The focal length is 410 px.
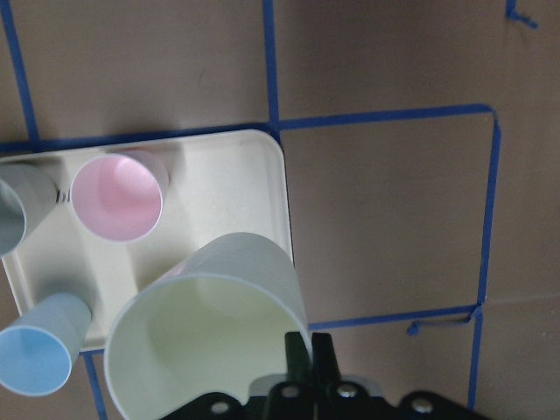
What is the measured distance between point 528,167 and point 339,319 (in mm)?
279

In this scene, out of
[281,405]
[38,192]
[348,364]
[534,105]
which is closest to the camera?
[281,405]

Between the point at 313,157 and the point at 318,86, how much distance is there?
0.241 feet

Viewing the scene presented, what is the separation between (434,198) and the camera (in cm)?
45.9

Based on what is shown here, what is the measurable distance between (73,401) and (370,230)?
41.8 cm

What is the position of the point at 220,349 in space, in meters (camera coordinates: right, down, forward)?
(-0.031, 0.070, 0.208)

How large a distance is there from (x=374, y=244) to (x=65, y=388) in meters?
0.413

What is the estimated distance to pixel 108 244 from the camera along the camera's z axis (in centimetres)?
44.4

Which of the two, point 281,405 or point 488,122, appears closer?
point 281,405

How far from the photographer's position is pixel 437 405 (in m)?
0.104

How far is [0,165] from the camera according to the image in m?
0.398

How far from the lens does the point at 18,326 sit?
0.378 metres

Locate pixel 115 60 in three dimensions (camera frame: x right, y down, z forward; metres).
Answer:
(-0.161, -0.146, 0.391)

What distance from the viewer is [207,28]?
1.274 ft

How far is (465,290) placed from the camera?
49.8 cm

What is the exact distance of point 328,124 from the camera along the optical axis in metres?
0.425

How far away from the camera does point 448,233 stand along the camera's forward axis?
18.63 inches

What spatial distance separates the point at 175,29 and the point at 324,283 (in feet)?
1.030

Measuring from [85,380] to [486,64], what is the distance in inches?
22.79

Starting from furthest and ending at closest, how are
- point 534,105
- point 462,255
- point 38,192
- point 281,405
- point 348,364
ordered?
point 348,364, point 462,255, point 534,105, point 38,192, point 281,405

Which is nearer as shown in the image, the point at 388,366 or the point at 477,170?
the point at 477,170

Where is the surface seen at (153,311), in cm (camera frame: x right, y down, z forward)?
(-5.9, 4.6, 18.6)

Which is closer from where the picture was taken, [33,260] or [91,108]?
[91,108]
